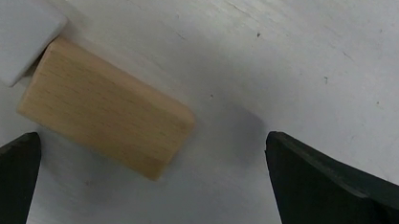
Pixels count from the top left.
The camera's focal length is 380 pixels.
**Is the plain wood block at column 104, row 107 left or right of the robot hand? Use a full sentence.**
The lateral correction needed for the plain wood block at column 104, row 107 is to the left.

